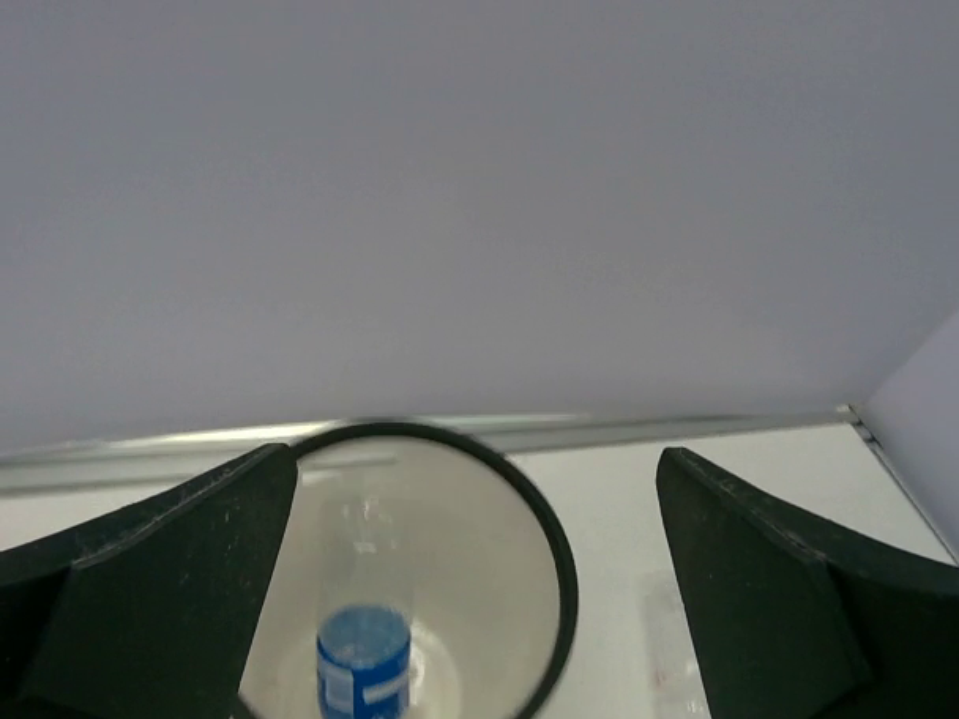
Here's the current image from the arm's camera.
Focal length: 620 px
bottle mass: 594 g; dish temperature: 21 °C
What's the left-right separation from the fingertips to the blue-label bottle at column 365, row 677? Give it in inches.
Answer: 2.7 inches left
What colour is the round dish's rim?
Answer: Black or very dark.
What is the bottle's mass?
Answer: 594 g.
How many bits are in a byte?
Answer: Eight bits.
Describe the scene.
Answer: Two dark gripper fingers reach in over a white surface with a plain grey wall behind it. Between them is a round, pale dish or bowl with a dark rim, and a clear bottle with a blue label is in it. Something pale and blurry is partly hidden by the right finger.
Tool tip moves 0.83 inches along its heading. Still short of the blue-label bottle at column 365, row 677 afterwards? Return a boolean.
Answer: false
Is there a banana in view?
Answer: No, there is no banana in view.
